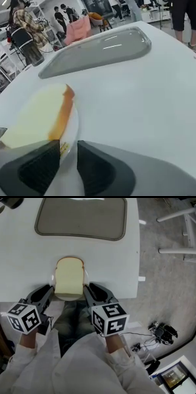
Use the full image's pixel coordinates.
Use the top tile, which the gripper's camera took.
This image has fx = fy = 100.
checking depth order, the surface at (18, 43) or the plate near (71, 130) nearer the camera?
Of the plate near (71, 130) and the surface at (18, 43), the one nearer the lens is the plate near (71, 130).
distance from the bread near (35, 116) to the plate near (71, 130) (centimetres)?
Measured in 3D, the distance from the bread near (35, 116) to the plate near (71, 130) is 5.5 cm.
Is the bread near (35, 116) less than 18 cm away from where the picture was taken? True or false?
True.
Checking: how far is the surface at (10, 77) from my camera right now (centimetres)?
The surface at (10, 77) has a depth from the camera of 166.4 cm.
